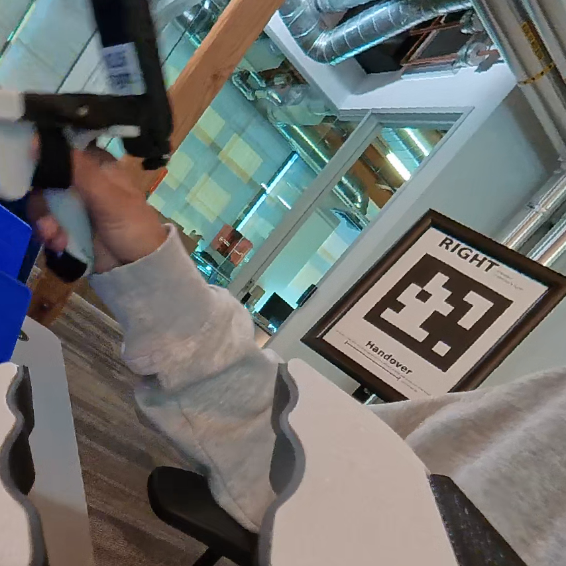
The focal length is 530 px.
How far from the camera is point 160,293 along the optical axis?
385mm

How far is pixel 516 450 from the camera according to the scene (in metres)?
0.349

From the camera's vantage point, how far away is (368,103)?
449.6 cm

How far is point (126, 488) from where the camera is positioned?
1994mm

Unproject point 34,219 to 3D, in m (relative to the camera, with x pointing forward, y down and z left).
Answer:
(0.360, -0.045, 0.173)

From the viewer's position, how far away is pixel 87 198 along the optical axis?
1.172 feet

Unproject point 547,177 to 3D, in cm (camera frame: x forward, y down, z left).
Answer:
(359.7, -51.4, -139.8)

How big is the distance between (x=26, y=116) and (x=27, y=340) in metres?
0.291

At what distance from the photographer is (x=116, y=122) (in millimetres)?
352

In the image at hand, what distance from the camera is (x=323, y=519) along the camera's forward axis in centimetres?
7.9

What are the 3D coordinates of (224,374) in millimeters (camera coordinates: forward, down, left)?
(414, 72, 47)

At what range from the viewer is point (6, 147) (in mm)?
311

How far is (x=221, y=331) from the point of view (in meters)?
0.409
